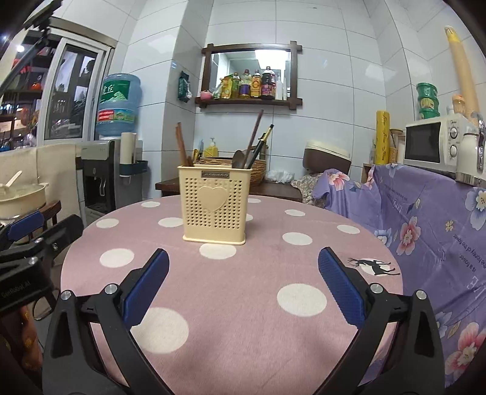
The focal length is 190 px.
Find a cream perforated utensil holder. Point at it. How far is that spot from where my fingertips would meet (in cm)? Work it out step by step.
Where the fingertips would meet: at (245, 247), depth ~ 12.9 cm
Cream perforated utensil holder: at (213, 192), depth ~ 34.7 cm
Forward = object depth - fingertip depth = 34.7 - 12.9 = 21.8 cm
Right of the fingertips ~ -5.7 cm
Down from the fingertips ~ -4.3 cm
Straight-line distance = sqrt(forward**2 + right**2 + down**2) = sqrt(21.8**2 + (-5.7)**2 + (-4.3)**2) = 22.9 cm
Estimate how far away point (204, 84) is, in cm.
122.2
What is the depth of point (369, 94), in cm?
100.2
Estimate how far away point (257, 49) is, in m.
1.080
